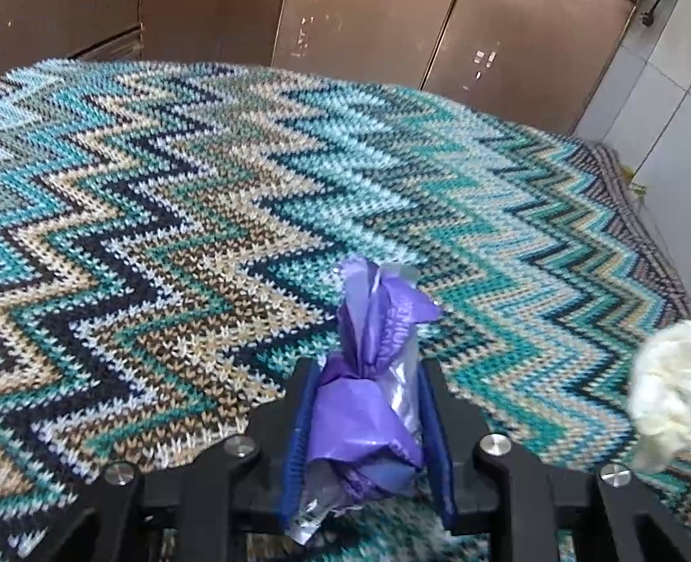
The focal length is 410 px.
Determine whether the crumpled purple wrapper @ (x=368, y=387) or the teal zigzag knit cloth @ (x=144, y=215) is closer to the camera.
the crumpled purple wrapper
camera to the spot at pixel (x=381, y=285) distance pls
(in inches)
~4.4 in
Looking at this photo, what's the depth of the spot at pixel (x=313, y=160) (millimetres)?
~235 mm
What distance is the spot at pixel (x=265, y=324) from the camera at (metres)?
~0.158 m
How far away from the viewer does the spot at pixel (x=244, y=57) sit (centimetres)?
~89.1 cm
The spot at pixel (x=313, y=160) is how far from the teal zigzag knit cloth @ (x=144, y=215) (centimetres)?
~10.6 cm
